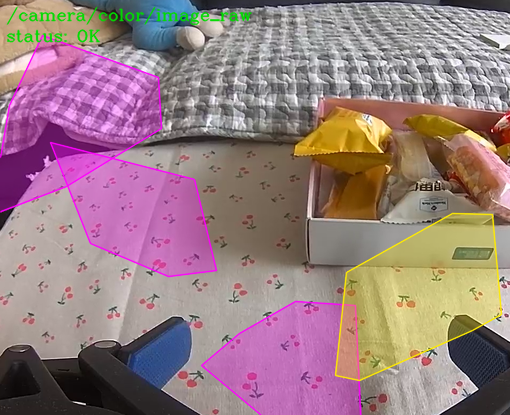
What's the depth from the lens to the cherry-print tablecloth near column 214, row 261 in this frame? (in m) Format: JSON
{"value_m": 0.324}
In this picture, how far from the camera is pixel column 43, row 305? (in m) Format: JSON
{"value_m": 0.304}
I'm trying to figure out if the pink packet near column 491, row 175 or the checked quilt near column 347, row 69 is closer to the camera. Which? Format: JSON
{"value": "pink packet"}
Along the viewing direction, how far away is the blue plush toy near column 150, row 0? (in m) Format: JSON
{"value_m": 0.666}
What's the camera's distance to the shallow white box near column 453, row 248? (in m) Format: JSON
{"value_m": 0.263}
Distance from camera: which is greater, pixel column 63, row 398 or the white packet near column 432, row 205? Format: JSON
{"value": "white packet near column 432, row 205"}
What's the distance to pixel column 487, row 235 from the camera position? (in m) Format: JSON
{"value_m": 0.249}
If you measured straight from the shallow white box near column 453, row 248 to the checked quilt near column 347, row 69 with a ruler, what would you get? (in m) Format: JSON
{"value_m": 0.286}
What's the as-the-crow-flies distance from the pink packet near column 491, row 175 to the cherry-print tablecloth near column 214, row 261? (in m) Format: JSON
{"value_m": 0.224}
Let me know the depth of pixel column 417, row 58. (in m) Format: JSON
{"value_m": 0.457}
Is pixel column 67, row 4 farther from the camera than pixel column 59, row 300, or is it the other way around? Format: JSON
{"value": "pixel column 67, row 4"}
